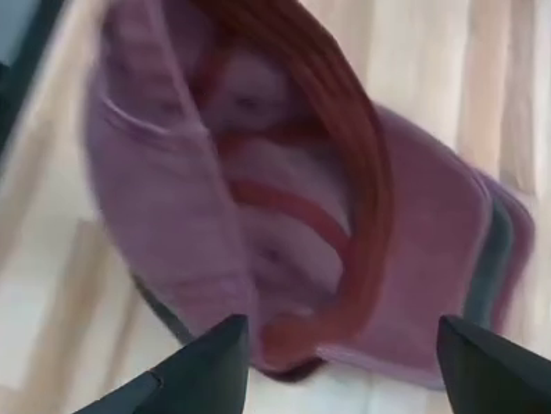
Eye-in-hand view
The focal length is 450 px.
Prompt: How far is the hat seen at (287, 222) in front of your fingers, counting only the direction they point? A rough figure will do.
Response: 16 cm in the pointing direction.

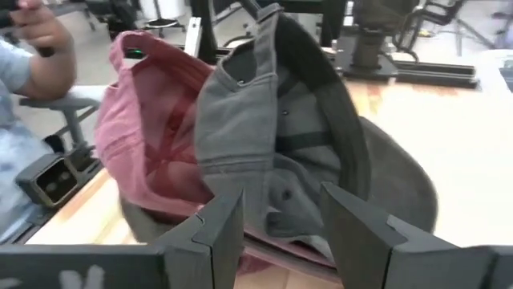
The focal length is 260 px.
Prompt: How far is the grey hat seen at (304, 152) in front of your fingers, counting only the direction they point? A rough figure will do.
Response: 16 cm in the pointing direction.

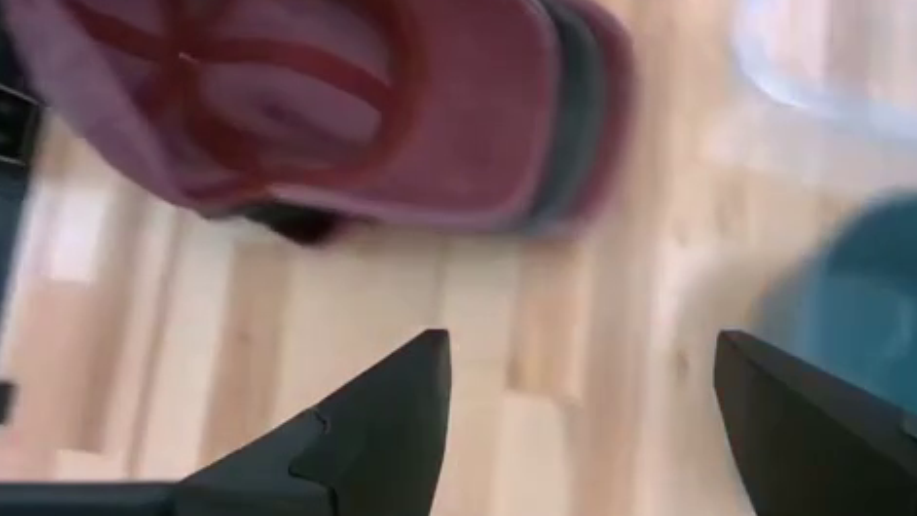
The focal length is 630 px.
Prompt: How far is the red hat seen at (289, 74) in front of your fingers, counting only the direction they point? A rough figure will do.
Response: 26 cm in the pointing direction.

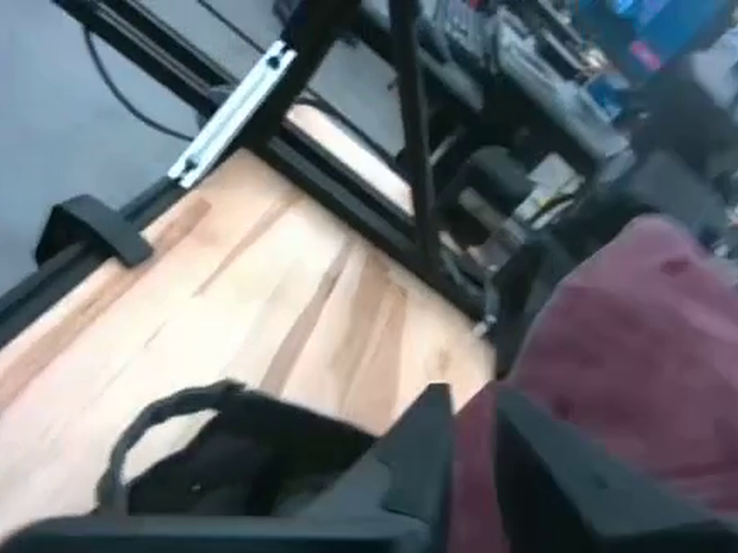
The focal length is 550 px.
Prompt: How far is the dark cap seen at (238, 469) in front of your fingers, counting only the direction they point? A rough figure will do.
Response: 14 cm in the pointing direction.

